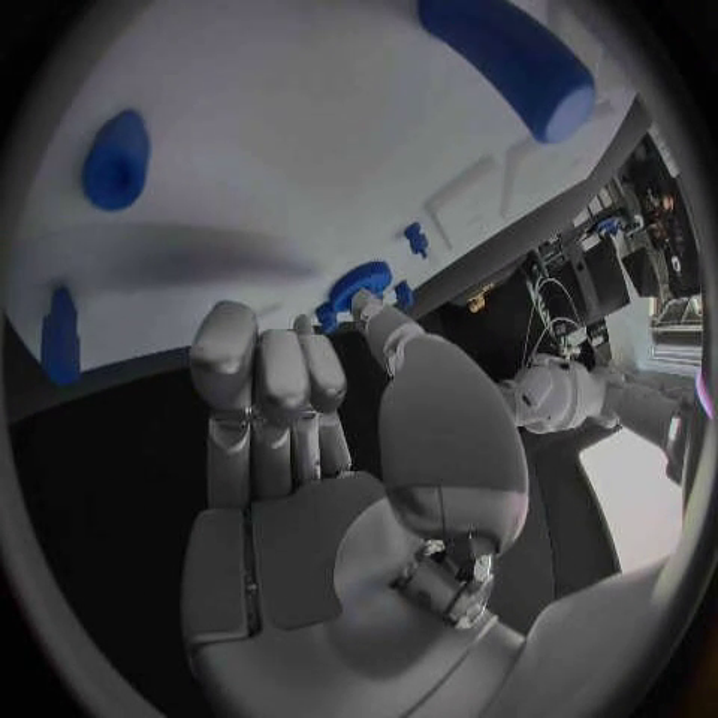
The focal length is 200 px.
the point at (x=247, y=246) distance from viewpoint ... 3.2 inches
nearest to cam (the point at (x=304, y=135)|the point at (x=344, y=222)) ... the point at (x=304, y=135)
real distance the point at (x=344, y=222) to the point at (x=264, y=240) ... 1.7 inches
